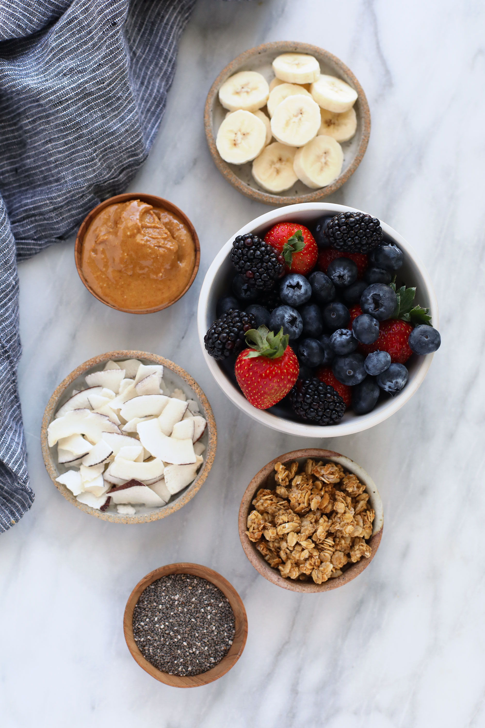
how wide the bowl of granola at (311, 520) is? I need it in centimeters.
9.0 centimeters
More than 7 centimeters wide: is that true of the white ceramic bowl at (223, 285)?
yes
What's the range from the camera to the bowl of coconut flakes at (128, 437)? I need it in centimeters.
46.5 centimeters
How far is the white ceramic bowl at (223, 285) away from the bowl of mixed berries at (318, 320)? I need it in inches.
2.5 inches
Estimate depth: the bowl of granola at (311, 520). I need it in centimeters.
45.2 centimeters
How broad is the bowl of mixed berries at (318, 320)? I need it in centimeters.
13.4 centimeters
